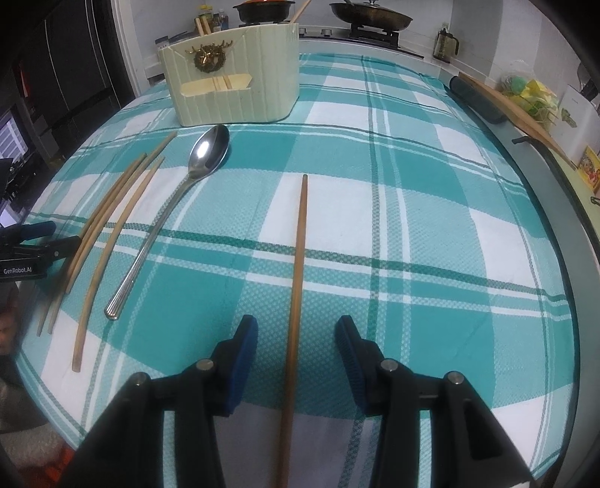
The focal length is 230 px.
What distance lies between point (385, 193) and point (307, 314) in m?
0.117

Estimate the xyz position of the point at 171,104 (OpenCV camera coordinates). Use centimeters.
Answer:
(-23.2, -28.8, 31.0)

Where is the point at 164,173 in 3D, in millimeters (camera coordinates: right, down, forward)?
(-132, -86, 195)

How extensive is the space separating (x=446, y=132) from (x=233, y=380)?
14.54 inches

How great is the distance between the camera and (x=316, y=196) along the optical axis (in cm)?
17.1

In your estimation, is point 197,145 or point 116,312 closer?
point 116,312

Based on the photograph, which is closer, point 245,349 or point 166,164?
point 245,349

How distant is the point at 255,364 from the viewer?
0.112 metres

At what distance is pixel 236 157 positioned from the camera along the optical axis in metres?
0.200

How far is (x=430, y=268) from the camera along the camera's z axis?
0.138 meters

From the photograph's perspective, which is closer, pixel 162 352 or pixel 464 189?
pixel 162 352

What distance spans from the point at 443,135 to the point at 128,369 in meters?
0.415

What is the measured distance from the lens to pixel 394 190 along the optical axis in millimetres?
175

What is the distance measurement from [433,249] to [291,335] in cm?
11.5

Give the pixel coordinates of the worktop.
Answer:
[540,210]

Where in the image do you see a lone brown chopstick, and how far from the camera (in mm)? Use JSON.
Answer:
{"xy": [297, 270], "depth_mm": 140}

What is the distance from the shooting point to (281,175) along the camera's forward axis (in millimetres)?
184

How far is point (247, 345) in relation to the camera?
0.094 m

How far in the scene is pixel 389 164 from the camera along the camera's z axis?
0.194m
